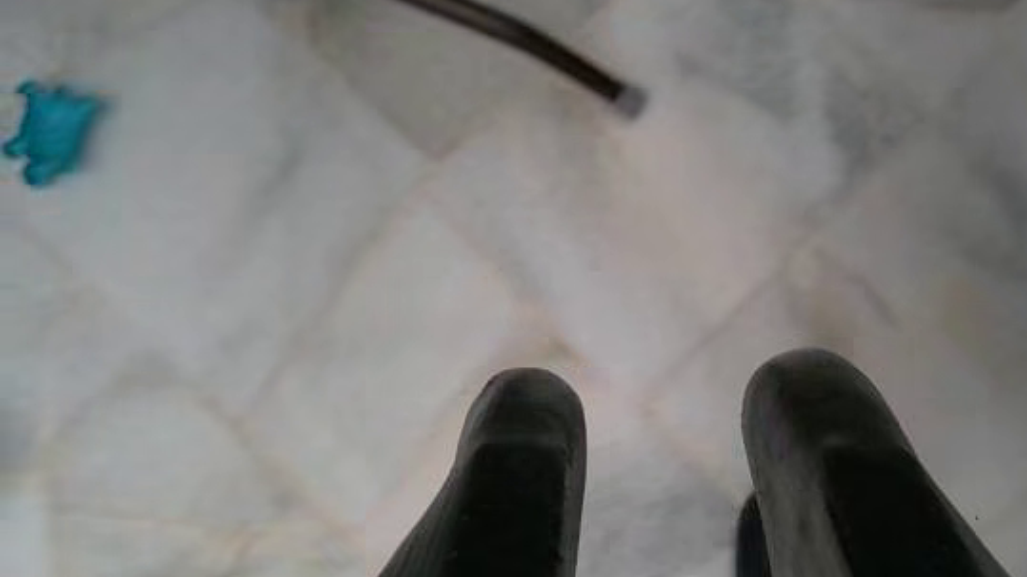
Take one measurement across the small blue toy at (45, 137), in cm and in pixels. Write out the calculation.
Actual size: about 9.9 cm
Endpoints: (28, 184), (64, 86)
Size in the image = sqrt((64 - 28)^2 + (184 - 86)^2) = 104 px
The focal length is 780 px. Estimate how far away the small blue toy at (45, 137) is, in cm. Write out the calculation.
Depth = focal length * actual size / size in the image = 780 * 9.9 / 104 = 74.2 cm
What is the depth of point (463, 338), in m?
0.68
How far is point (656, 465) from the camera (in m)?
0.66
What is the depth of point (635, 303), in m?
0.67
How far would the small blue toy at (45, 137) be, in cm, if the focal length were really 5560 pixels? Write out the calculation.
Depth = focal length * actual size / size in the image = 5560 * 9.9 / 104 = 529.3 cm
